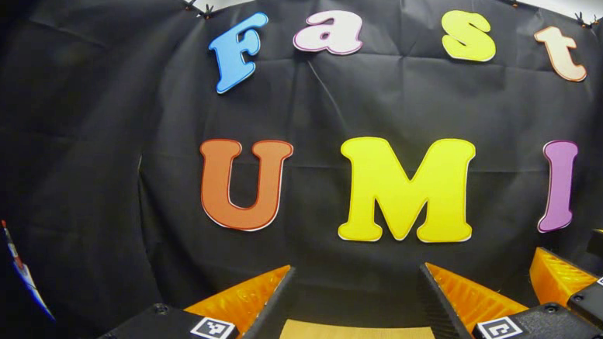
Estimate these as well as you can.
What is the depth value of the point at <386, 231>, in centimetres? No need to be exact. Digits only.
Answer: 53
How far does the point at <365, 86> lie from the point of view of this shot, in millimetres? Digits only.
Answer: 575
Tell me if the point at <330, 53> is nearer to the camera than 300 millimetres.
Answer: nope
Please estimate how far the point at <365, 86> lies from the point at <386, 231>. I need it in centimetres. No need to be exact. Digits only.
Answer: 41
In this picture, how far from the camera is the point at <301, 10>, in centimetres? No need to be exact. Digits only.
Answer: 68
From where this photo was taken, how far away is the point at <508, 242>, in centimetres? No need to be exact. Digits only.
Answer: 43
